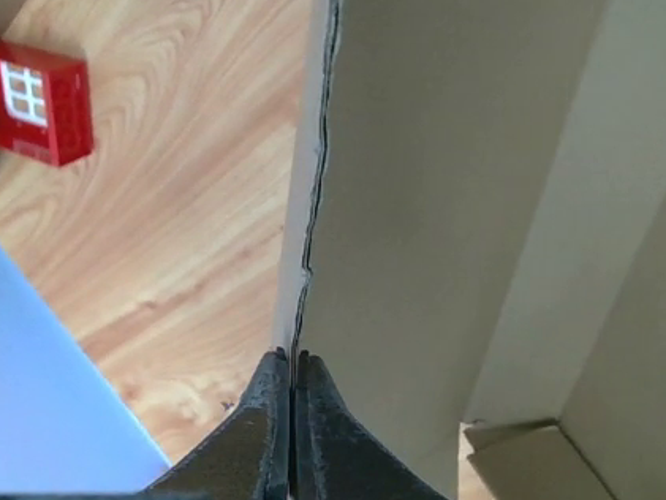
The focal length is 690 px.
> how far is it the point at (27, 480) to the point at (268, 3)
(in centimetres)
About 45.4cm
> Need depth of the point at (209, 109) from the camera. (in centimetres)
About 41.5cm
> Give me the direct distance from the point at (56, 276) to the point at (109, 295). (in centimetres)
About 5.8cm
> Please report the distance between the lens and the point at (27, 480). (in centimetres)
About 57.4cm
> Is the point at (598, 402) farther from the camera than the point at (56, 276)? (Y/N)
N
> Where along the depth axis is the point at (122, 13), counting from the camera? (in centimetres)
About 41.2cm
